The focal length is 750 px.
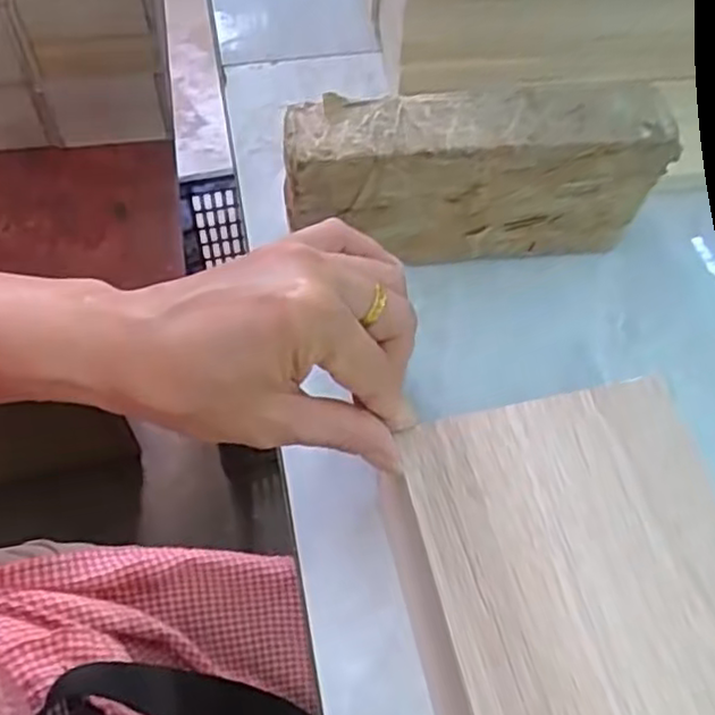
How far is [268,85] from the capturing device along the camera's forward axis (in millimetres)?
553

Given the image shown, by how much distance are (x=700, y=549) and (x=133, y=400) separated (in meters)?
0.229

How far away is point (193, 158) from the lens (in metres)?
1.490

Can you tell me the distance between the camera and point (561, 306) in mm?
457

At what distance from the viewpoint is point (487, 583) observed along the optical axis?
11.35 inches

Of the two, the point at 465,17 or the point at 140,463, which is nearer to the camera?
the point at 465,17

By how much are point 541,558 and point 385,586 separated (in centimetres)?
10.8

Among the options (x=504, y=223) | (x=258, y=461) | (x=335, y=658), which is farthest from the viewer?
(x=258, y=461)

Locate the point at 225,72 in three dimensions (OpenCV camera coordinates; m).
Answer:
(-0.098, -0.211, 0.554)

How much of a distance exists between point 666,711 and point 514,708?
0.181 feet

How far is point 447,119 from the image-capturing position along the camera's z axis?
15.52 inches

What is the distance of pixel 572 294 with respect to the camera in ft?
1.514

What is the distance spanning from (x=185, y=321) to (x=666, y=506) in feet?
0.676

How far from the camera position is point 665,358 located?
455mm

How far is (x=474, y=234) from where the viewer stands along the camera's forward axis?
44.8cm

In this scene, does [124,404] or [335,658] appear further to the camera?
[335,658]

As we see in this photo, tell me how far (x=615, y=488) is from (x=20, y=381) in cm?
23.6

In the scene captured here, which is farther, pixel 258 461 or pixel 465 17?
pixel 258 461

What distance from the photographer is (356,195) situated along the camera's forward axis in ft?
1.321

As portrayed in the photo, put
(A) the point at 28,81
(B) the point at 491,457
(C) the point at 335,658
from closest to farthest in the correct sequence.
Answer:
(B) the point at 491,457, (C) the point at 335,658, (A) the point at 28,81

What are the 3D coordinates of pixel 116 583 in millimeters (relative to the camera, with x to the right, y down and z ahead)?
(-131, 123, 406)

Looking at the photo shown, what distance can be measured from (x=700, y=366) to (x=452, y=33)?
0.263m

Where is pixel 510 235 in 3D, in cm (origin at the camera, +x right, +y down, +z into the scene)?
(9.2, -7.4, 45.2)
